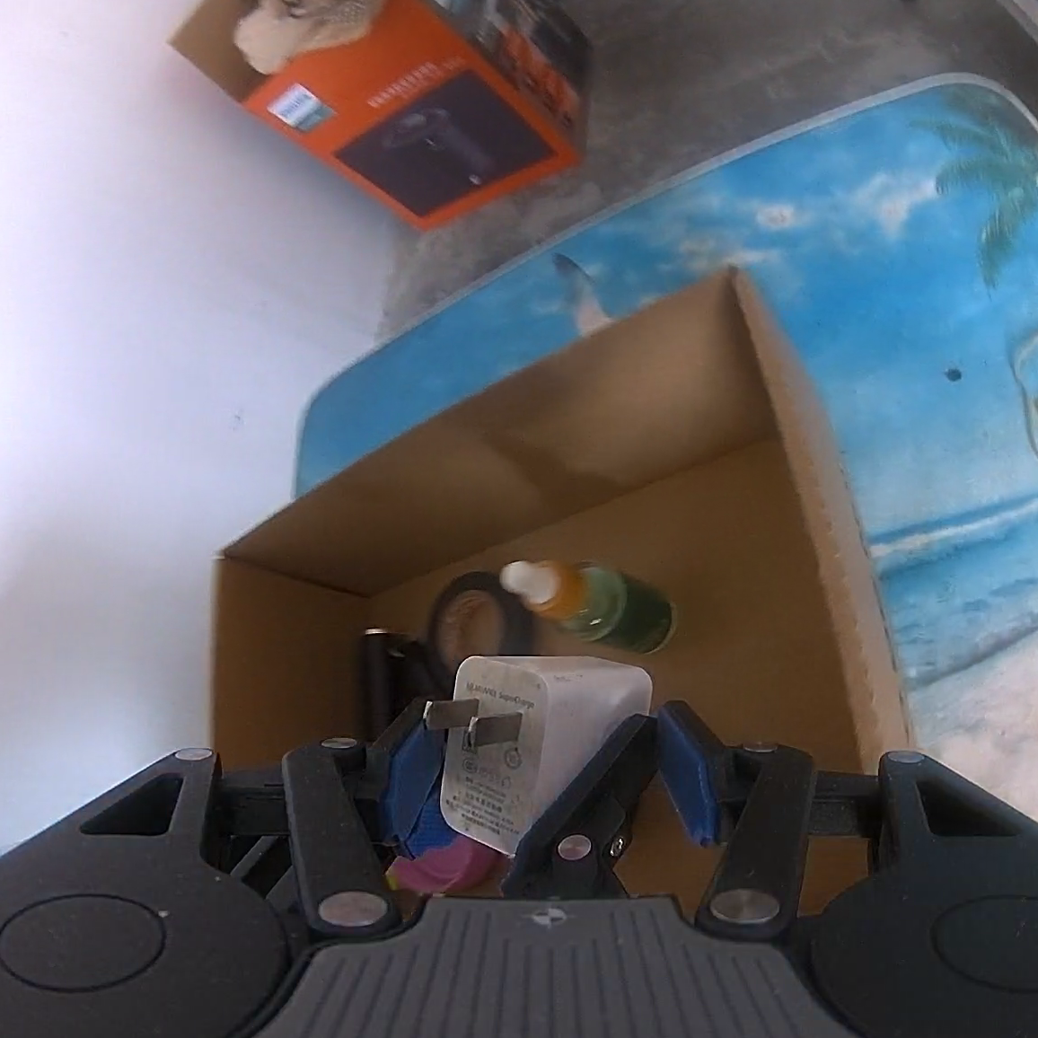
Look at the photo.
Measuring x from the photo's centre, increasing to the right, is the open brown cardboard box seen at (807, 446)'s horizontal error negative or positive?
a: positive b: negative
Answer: a: positive
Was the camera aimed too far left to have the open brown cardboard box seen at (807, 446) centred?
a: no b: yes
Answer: b: yes
